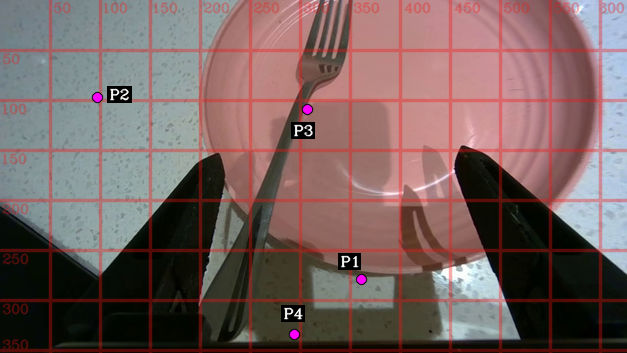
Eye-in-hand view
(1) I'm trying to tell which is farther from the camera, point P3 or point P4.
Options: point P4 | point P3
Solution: point P3
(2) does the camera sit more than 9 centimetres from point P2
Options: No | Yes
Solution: Yes
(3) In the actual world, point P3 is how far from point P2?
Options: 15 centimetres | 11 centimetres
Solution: 15 centimetres
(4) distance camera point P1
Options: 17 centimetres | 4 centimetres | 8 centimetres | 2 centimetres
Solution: 17 centimetres
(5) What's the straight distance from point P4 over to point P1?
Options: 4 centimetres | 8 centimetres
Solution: 4 centimetres
